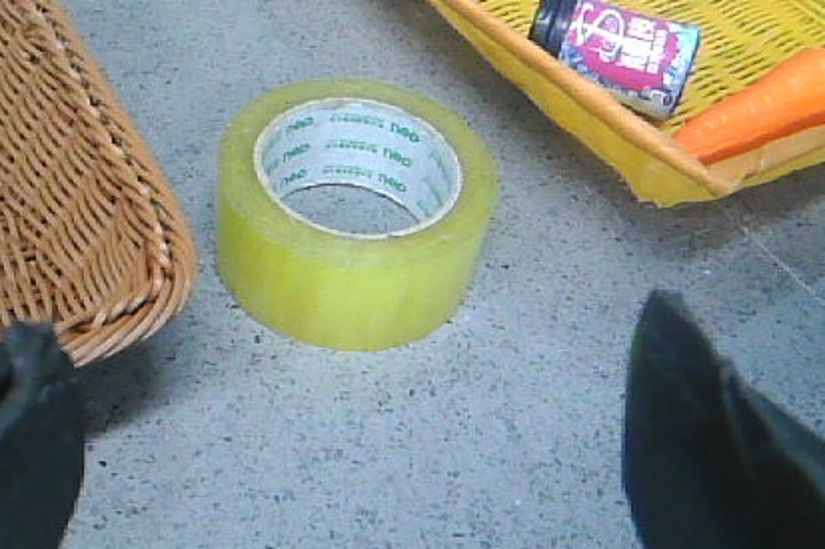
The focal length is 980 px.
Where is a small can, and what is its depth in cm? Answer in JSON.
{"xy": [642, 56], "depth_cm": 46.7}
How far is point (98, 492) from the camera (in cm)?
32.0
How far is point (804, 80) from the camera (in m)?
0.478
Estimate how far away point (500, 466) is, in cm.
34.9
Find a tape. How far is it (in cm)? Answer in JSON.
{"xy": [366, 288], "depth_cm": 35.4}
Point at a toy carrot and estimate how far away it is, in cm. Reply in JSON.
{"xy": [824, 82], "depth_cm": 47.9}
